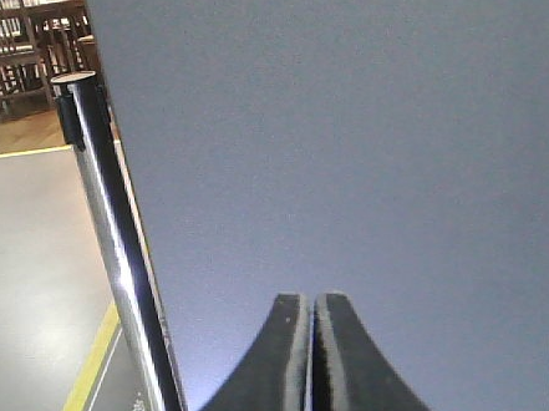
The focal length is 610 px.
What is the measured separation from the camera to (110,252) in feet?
3.244

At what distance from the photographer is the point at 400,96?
0.508 m

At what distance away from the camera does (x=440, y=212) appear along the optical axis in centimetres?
55.1

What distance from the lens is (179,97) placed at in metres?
0.507

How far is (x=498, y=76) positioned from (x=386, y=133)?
0.104 meters

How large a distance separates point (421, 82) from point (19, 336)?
1.824 meters

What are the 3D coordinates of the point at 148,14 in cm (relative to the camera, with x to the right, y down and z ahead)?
(-9.7, -14.8, 48.1)

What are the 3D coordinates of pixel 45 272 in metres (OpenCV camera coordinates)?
(-0.856, 0.248, 2.402)

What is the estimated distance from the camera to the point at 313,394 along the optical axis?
108mm

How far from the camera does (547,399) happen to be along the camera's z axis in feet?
2.090

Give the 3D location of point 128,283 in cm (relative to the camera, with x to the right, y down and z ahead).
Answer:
(-23.0, 12.3, 100.3)

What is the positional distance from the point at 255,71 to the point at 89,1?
140 mm

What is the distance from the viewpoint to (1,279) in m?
2.421

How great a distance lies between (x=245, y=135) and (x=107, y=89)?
4.65 inches

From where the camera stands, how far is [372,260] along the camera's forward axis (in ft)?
1.871

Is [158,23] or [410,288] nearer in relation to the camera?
[158,23]

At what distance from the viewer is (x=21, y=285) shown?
91.81 inches

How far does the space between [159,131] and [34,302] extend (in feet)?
6.145

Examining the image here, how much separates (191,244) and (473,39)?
0.980ft

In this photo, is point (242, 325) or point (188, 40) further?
point (242, 325)
